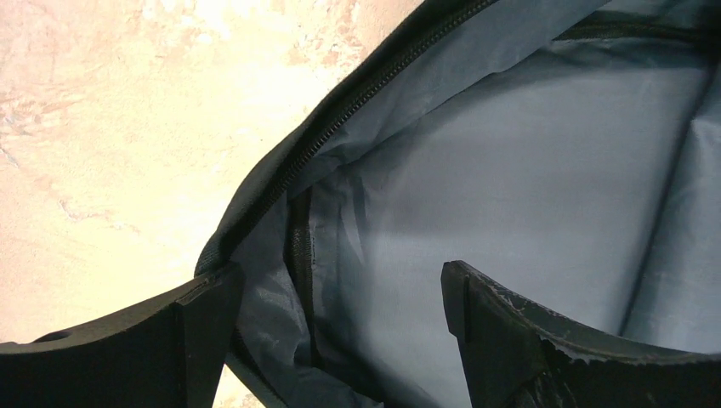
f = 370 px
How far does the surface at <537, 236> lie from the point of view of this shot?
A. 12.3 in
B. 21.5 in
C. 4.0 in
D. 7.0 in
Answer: D
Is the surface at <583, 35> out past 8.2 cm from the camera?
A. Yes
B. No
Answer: A
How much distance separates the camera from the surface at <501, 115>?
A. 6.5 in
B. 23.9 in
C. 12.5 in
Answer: A
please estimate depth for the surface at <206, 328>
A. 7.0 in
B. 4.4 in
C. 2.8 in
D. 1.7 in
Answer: B
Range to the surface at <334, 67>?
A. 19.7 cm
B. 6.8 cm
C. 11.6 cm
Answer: A
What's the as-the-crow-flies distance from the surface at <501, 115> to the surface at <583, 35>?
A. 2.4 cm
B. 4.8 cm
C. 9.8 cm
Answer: B
